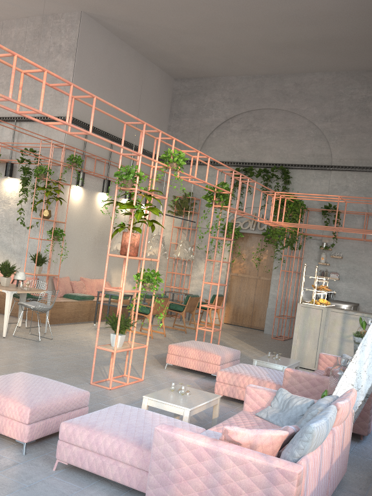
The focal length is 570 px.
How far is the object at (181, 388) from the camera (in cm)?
597.0
